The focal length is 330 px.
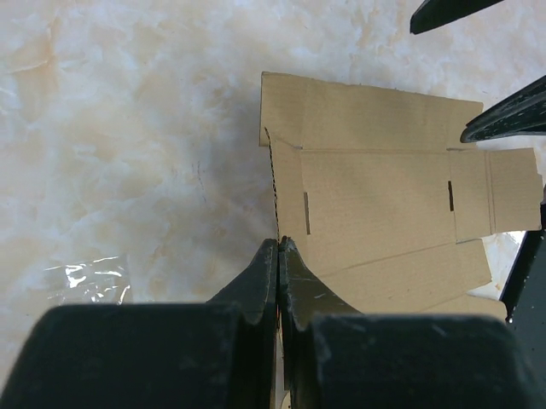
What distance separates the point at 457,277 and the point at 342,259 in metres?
0.136

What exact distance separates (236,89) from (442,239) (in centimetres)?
23.0

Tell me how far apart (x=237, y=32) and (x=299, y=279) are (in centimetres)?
26.3

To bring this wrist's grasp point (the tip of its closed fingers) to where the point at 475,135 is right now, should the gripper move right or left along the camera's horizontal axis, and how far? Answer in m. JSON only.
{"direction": "right", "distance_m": 0.102}

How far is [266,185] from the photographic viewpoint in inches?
11.06

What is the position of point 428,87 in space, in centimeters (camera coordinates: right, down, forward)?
(15.8, -12.3, 34.6)

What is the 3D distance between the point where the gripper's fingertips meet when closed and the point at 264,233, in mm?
126

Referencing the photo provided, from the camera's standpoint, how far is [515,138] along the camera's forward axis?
14.60 inches

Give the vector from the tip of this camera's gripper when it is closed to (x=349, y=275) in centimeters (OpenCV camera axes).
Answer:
(5.4, 3.5, 10.5)

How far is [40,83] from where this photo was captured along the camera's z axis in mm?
240

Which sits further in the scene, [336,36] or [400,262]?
[336,36]

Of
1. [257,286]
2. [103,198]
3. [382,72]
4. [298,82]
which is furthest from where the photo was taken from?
[382,72]

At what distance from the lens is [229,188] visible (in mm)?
271

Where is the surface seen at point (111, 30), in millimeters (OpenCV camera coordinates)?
(-131, -138, 260)

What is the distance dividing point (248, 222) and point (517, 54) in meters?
0.385

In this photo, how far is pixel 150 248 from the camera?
24.8 cm

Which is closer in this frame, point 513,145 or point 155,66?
point 155,66

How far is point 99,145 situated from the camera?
247 millimetres

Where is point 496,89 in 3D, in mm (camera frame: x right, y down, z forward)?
(249, -131, 375)

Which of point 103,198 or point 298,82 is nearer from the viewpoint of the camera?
point 298,82

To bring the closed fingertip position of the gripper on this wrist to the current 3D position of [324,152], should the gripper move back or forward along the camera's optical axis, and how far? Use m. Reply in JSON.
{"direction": "forward", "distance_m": 0.095}

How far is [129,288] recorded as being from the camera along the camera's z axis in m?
0.240

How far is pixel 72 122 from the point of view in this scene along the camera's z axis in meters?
0.243

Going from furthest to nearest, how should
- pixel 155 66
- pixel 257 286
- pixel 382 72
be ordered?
pixel 382 72
pixel 155 66
pixel 257 286

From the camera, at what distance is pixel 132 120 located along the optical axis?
0.256m

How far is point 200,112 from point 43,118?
0.113m

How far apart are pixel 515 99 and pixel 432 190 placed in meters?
0.158
